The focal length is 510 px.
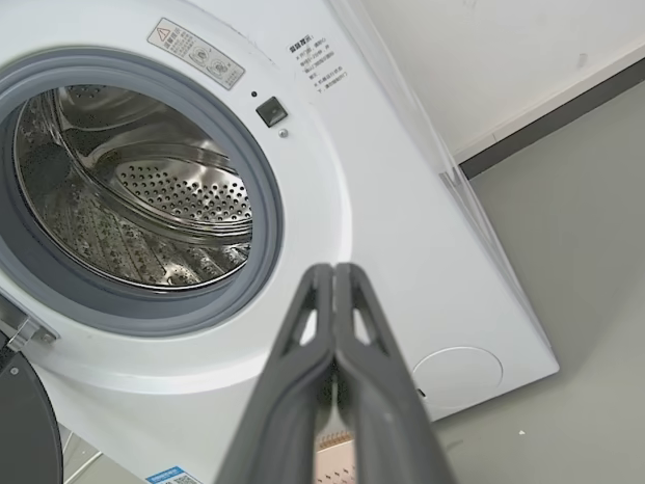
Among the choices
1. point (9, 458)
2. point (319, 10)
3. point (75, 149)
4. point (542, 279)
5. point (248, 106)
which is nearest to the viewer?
point (319, 10)

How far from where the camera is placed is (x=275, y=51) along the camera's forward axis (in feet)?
1.397

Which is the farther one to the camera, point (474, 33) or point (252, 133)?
point (474, 33)

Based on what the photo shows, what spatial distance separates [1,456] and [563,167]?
988 mm

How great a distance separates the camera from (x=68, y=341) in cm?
64.4

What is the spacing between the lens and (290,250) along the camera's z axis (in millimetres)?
557

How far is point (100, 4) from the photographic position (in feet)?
1.398

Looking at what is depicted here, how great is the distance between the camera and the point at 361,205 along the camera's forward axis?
1.646 ft

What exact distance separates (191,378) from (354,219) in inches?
12.70

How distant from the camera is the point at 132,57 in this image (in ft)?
1.491

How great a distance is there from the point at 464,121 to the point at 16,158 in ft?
2.713

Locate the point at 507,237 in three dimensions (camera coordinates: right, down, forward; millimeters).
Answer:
(332, -9, 924)

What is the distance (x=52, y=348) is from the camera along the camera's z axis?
0.650 meters

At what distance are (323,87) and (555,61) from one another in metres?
0.748

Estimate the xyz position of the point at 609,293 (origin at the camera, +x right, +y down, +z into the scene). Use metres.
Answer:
(0.399, 0.072, 0.708)

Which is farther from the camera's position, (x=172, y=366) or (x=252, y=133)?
(x=172, y=366)

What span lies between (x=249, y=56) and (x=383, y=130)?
5.24 inches

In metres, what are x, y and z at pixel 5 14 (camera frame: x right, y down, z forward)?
(-0.268, -0.193, 0.430)

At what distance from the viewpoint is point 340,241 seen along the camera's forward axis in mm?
541

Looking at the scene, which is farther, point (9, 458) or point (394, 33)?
point (394, 33)

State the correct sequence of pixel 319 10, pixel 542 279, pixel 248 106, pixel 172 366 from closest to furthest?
1. pixel 319 10
2. pixel 248 106
3. pixel 172 366
4. pixel 542 279

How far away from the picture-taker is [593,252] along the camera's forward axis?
0.775m

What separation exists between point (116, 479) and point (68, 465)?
28.5 cm
